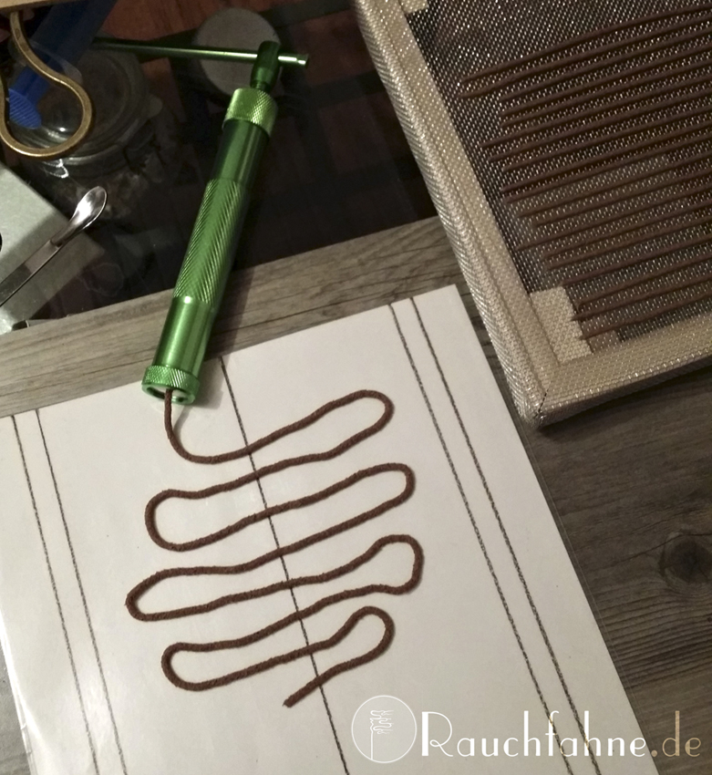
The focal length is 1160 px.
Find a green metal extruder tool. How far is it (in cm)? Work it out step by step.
Pixel: (216, 232)
Opposite edges: (161, 397), (273, 44)
Size in the image = sqrt((273 - 161)^2 + (397 - 44)^2) = 370 px
True size: about 17.0 cm
Distance from the camera = focal length * true size / size in the image = 1160 * 17.0 / 370 = 53.3 cm
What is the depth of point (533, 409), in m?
0.507
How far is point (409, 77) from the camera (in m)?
0.533
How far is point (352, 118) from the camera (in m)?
0.595
